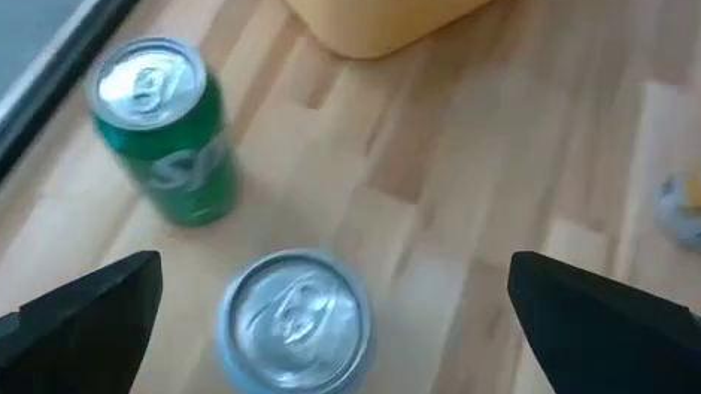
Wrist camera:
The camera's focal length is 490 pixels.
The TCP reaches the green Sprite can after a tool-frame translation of 7.1cm left, 0.6cm up and 12.0cm forward.
